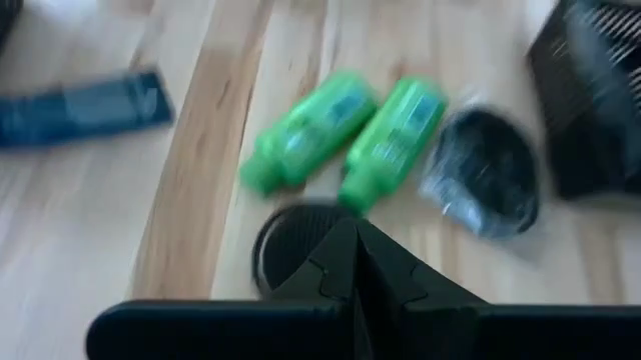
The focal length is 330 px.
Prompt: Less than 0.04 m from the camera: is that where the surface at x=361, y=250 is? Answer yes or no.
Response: No.

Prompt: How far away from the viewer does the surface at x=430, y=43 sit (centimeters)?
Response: Around 26.7 cm.

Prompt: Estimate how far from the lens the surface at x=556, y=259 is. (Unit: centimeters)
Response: Around 21.0 cm.

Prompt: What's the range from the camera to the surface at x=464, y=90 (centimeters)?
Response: Around 25.3 cm.

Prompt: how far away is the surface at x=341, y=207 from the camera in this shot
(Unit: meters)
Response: Around 0.201 m.

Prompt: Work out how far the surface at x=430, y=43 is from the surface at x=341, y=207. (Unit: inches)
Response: Around 6.5 in.

